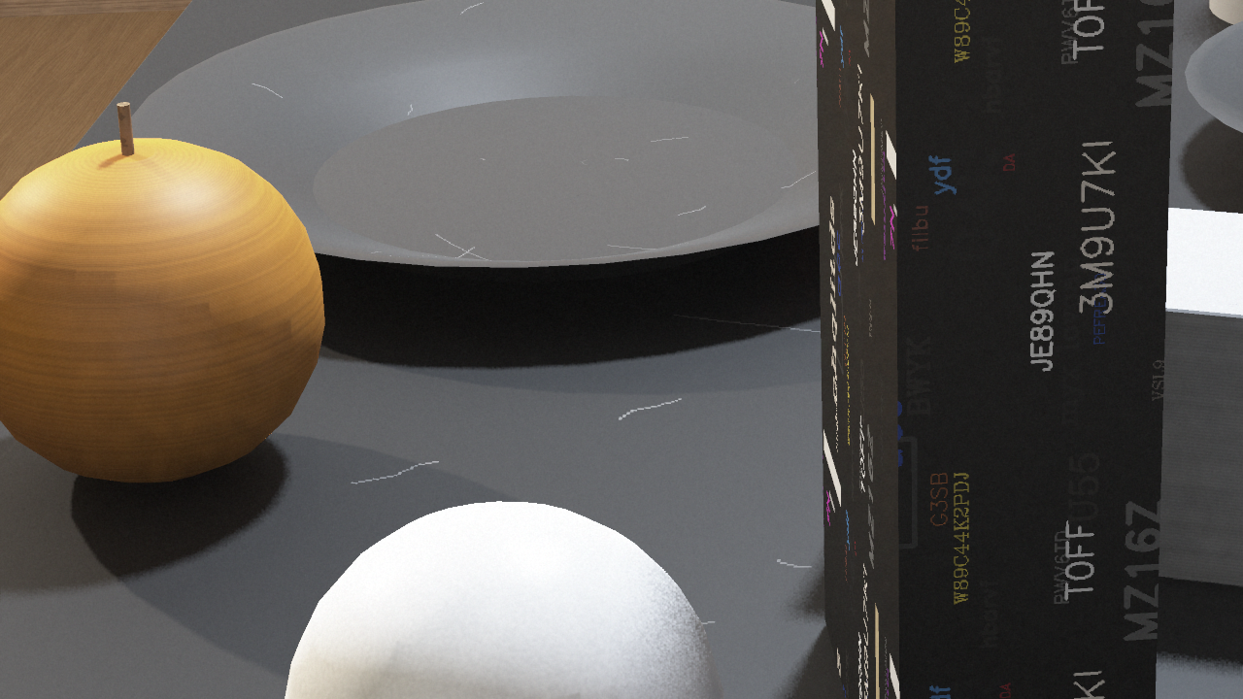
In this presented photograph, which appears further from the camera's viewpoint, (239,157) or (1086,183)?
(239,157)

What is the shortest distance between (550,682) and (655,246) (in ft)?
1.001

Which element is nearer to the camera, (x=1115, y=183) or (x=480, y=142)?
(x=1115, y=183)

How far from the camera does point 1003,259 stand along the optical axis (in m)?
0.483

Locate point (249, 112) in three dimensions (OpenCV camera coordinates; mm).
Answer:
(-93, -59, 852)

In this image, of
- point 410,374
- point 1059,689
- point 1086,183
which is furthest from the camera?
point 410,374

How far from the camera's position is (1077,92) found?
47.5cm

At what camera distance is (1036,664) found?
509mm

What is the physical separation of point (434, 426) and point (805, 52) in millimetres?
215

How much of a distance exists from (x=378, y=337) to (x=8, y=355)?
0.115 meters

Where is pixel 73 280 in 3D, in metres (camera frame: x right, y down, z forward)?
(-0.104, -0.013, 0.642)

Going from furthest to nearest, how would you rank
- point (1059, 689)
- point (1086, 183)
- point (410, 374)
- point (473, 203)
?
point (473, 203) → point (410, 374) → point (1059, 689) → point (1086, 183)

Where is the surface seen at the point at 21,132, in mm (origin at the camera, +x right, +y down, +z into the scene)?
(-662, -239, 3754)

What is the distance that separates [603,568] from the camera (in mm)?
498

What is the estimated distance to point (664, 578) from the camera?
51.0cm

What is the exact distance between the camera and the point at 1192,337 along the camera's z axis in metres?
0.604

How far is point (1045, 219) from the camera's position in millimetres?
482

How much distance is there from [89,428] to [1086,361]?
9.16 inches

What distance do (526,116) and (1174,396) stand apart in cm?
29.4

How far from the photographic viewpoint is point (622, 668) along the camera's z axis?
0.489 meters

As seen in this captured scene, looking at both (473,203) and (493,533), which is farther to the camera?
(473,203)

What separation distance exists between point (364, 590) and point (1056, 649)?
103mm

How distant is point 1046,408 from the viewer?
0.493 m
